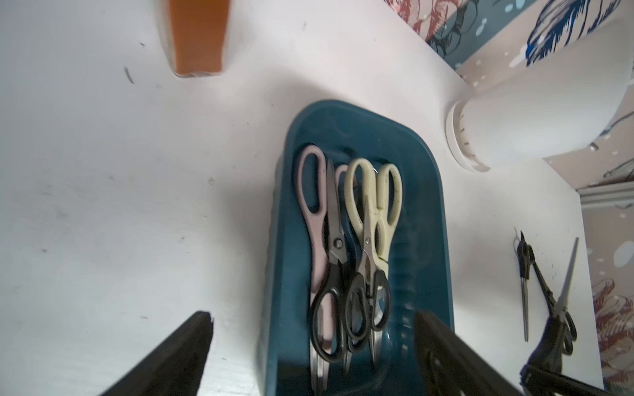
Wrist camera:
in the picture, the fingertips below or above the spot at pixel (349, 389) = above
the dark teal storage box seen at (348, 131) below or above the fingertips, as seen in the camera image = above
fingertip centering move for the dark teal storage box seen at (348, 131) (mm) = 34 right / 42 up
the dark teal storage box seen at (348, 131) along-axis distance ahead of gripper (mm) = 152
